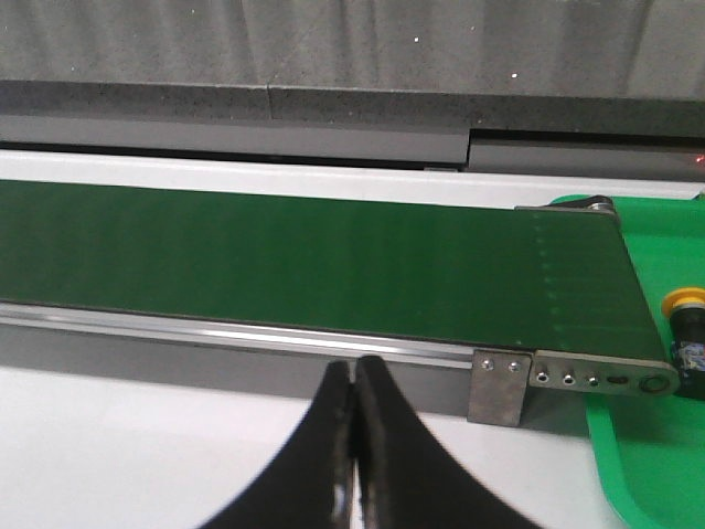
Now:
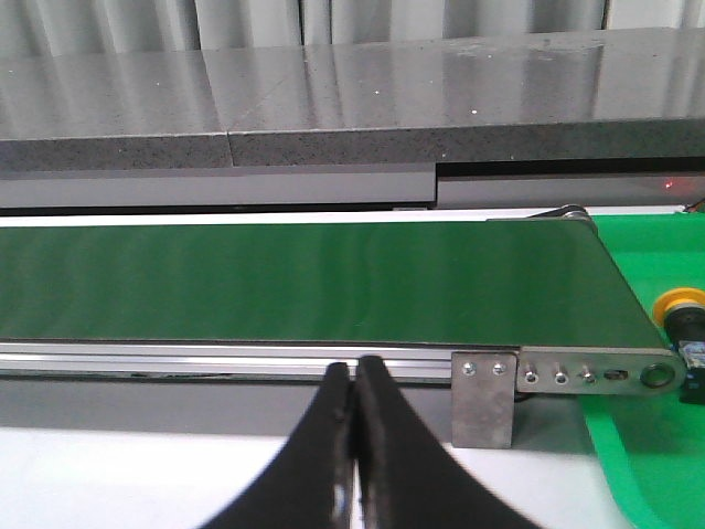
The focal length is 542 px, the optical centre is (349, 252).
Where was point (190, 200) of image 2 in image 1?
[228, 147]
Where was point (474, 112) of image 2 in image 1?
[514, 75]
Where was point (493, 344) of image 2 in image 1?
[510, 344]
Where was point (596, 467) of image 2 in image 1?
[590, 453]
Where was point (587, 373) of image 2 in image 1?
[592, 377]
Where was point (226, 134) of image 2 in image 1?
[266, 87]
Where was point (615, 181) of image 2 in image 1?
[647, 154]
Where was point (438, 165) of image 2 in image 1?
[472, 130]
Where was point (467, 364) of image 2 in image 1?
[486, 361]
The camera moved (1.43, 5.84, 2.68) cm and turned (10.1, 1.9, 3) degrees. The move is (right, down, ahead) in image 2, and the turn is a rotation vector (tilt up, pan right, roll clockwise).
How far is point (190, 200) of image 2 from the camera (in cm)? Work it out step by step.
Match in image 1: (228, 147)
Lens distortion: small
Without the rotation = (228, 147) rotated by (-10.1, -1.9, -3) degrees = (208, 250)
Shift in y = 250 - 200 = 50 px
Pixels from centre = 250 - 252 = -2 px
Depth = (focal length × move down - pixels from centre × move ahead) / shift = (542 × 5.84 - (-2) × 2.68) / 50 = (3165.28 - (-5.36)) / 50 = 3170.64 / 50 = 63.4 cm
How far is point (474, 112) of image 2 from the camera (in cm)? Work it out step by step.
Match in image 1: (514, 75)
Lens distortion: small
Without the rotation = (514, 75) rotated by (-10.1, -1.9, -3) degrees = (482, 170)
Shift in y = 170 - 112 = 58 px
Pixels from centre = 170 - 252 = -82 px
Depth = (focal length × move down - pixels from centre × move ahead) / shift = (542 × 5.84 - (-82) × 2.68) / 58 = (3165.28 - (-219.76)) / 58 = 3385.04 / 58 = 58.4 cm
